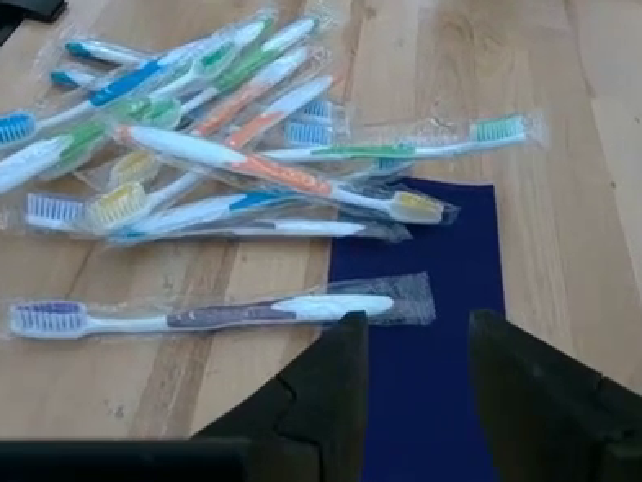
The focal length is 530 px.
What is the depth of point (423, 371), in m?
0.259
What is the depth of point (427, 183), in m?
0.332
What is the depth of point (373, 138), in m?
0.349
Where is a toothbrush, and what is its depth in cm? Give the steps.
Location: (53, 319)
Endpoints: (8, 321), (384, 312)
Apparent size = √((384 − 8)² + (321 − 312)²) = 376 px
True size ≈ 17.3 cm
Depth = focal length × true size ÷ apparent size = 530 × 17.3 ÷ 376 = 24.4 cm
